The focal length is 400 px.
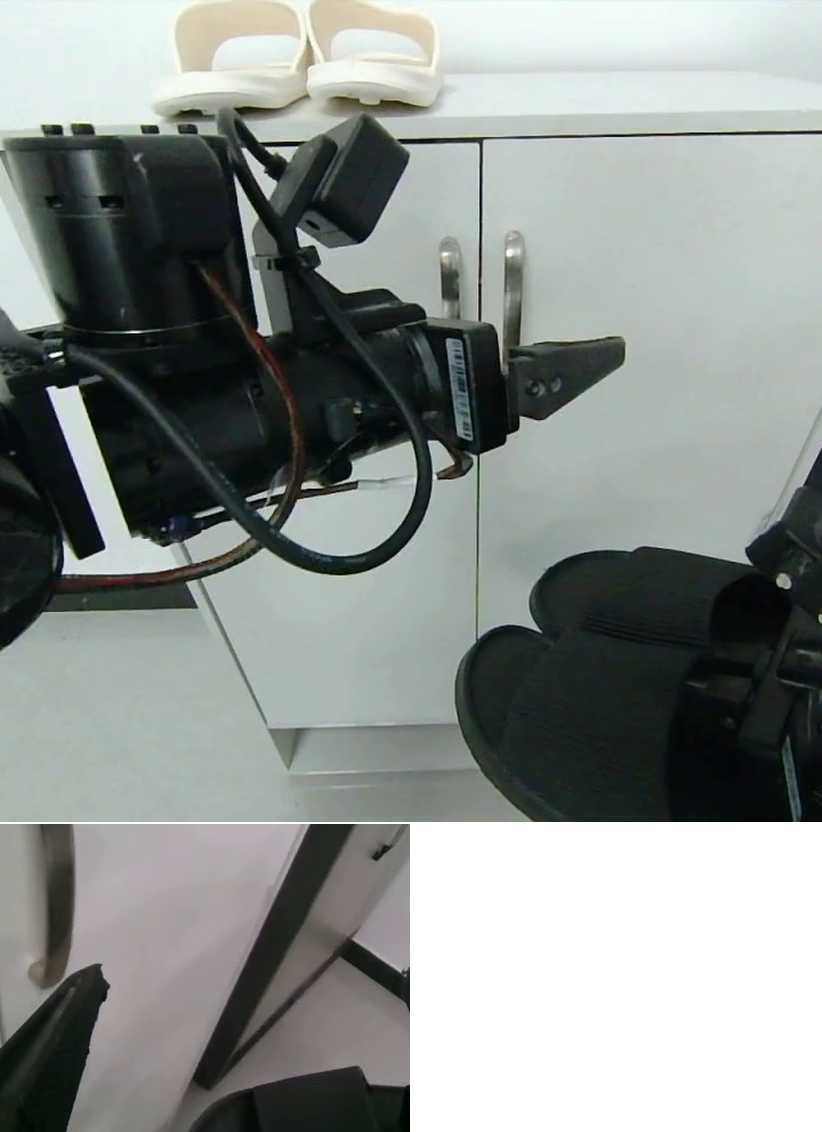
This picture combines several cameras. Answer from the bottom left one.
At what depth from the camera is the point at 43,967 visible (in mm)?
226

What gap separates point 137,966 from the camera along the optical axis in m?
0.33

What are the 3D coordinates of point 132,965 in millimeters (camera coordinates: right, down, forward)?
(-59, -10, 325)

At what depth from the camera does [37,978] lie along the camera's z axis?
0.23 metres

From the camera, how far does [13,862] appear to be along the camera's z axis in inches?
7.32

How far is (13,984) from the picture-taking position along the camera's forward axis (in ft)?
0.71

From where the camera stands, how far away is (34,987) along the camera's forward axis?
23.0cm

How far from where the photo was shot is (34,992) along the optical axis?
0.762 feet

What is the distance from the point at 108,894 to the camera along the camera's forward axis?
10.03 inches

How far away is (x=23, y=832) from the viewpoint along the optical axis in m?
0.18
